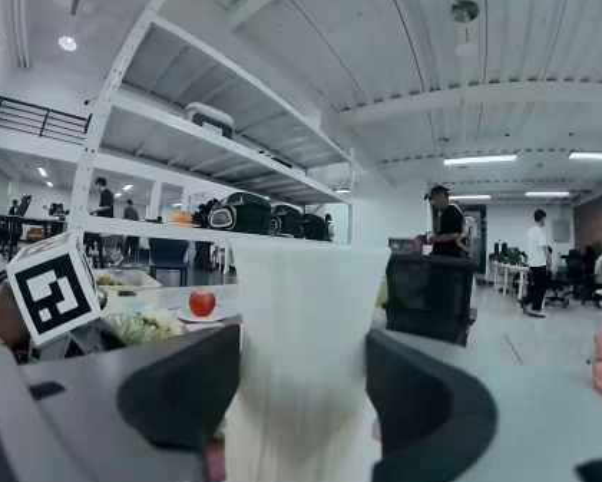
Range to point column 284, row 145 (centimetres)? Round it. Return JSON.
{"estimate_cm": 175}
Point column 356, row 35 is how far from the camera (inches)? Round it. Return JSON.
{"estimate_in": 56}
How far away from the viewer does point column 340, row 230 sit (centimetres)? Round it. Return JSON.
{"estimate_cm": 507}
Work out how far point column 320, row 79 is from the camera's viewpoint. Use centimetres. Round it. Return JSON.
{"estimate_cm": 209}
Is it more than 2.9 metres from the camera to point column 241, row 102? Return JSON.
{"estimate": false}
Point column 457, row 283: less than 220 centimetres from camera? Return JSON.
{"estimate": true}
